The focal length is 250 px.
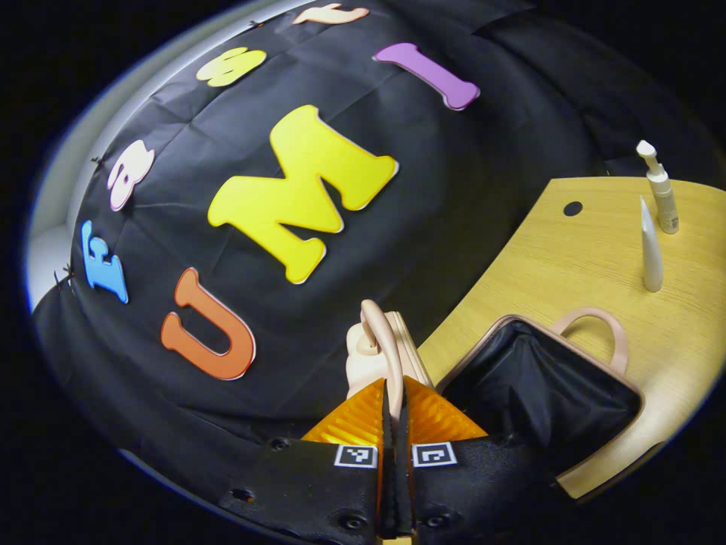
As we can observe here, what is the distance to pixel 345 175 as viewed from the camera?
417mm

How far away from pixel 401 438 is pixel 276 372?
55.1 cm

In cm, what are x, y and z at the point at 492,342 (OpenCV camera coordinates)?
(19.5, 12.3, 31.3)

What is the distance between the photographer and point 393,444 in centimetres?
6.9

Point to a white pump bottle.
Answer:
(661,189)

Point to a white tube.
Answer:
(651, 253)

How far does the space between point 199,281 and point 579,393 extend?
74.3 cm

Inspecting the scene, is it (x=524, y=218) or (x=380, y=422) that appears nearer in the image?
(x=380, y=422)

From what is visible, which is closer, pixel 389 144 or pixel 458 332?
pixel 389 144

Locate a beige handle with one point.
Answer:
(606,326)

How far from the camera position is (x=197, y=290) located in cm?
47.4

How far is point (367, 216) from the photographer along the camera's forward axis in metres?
0.439

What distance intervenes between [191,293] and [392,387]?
568 mm

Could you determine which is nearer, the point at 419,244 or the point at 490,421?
the point at 490,421

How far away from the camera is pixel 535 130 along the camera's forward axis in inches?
15.06

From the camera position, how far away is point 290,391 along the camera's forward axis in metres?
0.541

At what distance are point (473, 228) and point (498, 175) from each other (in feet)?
0.505

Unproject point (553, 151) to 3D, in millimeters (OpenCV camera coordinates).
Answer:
(477, -370, 397)

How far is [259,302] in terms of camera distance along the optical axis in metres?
0.482

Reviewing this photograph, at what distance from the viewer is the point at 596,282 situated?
25.2 cm
